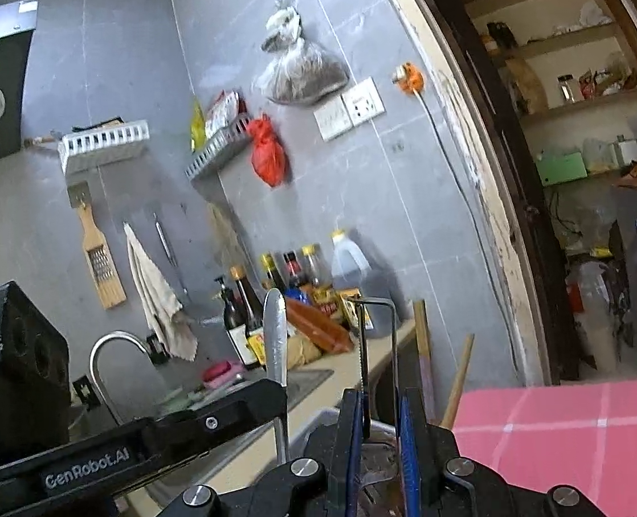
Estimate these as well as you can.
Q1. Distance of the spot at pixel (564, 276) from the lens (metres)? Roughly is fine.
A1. It's about 1.22 m away.

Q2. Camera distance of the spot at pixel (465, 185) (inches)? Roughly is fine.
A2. Close to 25 in.

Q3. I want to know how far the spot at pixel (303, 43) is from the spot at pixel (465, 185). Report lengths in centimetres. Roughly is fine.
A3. 48 cm

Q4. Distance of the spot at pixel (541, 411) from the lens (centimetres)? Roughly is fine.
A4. Somewhere near 29 cm.

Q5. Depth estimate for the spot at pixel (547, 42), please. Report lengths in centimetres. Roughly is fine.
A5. I'd say 131 cm.

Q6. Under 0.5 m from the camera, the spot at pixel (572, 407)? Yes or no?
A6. Yes.

